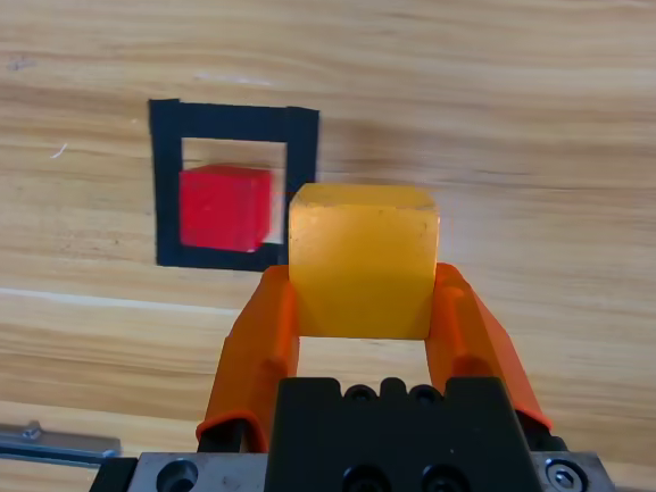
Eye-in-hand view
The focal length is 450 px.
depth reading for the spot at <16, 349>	32.2 centimeters.
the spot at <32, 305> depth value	31.2 centimeters.
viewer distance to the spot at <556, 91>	24.4 centimeters.
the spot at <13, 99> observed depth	27.5 centimeters.
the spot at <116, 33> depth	25.9 centimeters.
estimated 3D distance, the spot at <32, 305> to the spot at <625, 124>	39.4 centimeters.
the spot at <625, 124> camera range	24.5 centimeters.
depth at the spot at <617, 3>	23.0 centimeters.
